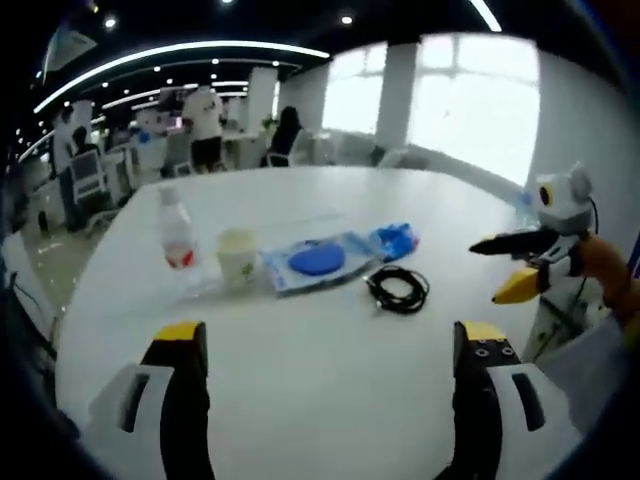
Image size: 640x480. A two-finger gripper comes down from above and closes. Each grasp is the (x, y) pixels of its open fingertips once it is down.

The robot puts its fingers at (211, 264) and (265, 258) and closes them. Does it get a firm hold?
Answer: Yes

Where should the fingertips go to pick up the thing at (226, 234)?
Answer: [[212, 260], [262, 253]]

